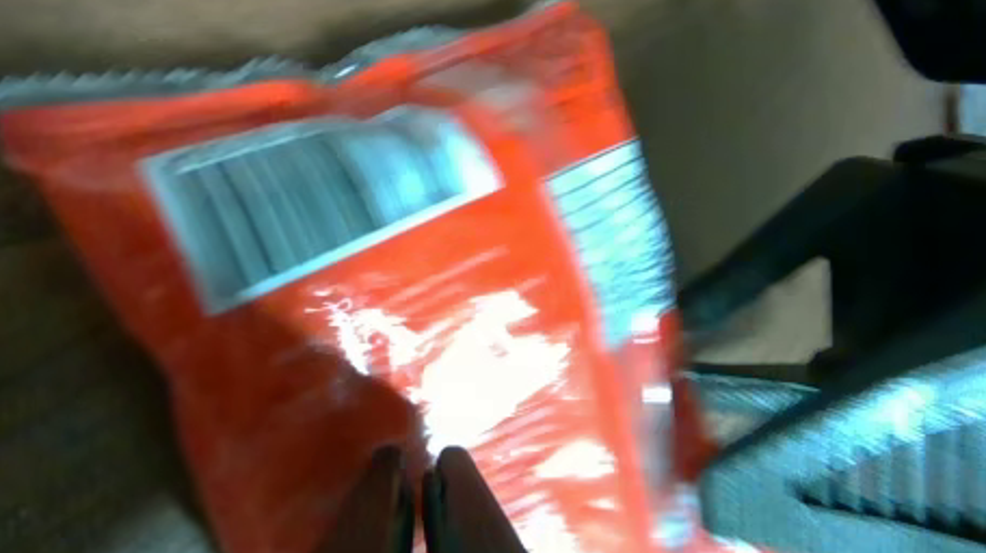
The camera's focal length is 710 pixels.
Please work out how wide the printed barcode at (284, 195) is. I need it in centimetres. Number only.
2.0
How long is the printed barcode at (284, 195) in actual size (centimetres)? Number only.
4.3
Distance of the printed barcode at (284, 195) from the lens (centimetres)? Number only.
9.1
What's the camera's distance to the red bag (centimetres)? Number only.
9.4
